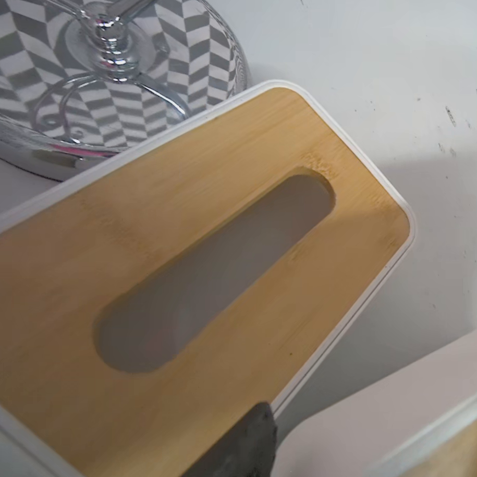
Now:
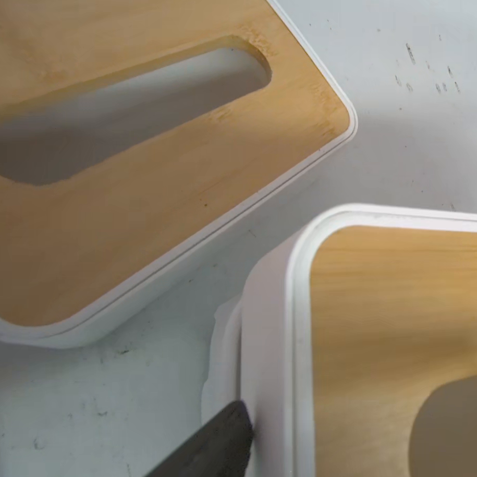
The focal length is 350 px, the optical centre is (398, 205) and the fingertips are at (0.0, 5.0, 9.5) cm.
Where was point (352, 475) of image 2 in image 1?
out of view
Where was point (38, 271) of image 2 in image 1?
[159, 460]
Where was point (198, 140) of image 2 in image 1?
[278, 286]
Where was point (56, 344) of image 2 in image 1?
out of view
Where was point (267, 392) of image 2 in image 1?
out of view
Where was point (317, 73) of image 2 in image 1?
[375, 183]
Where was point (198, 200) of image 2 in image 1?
[284, 350]
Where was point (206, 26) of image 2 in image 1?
[274, 164]
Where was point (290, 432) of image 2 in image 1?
out of view
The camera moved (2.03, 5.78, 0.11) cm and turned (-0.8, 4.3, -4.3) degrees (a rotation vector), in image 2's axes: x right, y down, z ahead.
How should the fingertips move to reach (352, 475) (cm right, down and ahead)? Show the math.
Same point in image 1: out of view, so can't triangulate
Estimated depth ~ 8.3 cm
Right of the camera ~ -1.1 cm
Down from the camera ~ 6.0 cm
Offset = (right, down, depth) - fingertips = (-1.1, 6.0, 8.3) - (0.0, 5.0, 9.5) = (-1.1, 1.0, -1.2) cm
Between the fingers? yes
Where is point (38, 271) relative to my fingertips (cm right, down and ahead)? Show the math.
Same point in image 1: (159, 460)
Lens distortion: small
Without the rotation = (159, 460) rotated by (0.8, -4.3, 4.3) degrees = (101, 447)
Parallax in y = 447 - 271 = 176 px
Pixels from centre = 447 - 205 = 242 px
Depth = (focal length * move down - pixels from centre * move ahead) / parallax = (350 * 5.78 - 242 * 0.11) / 176 = (2023 - 26.62) / 176 = 1996.38 / 176 = 11.3 cm
Right of the camera ~ -11.7 cm
Down from the camera ~ 2.0 cm
Offset = (right, down, depth) - fingertips = (-11.7, 2.0, 11.3) - (0.0, 5.0, 9.5) = (-11.7, -3.0, 1.8) cm
Between the fingers? no
